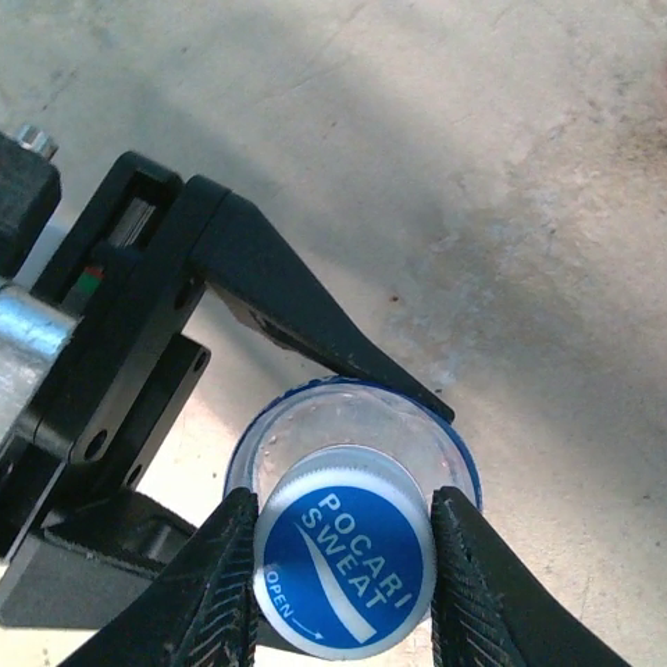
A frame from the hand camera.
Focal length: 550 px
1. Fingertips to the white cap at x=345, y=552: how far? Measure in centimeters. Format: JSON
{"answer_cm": 1.3}
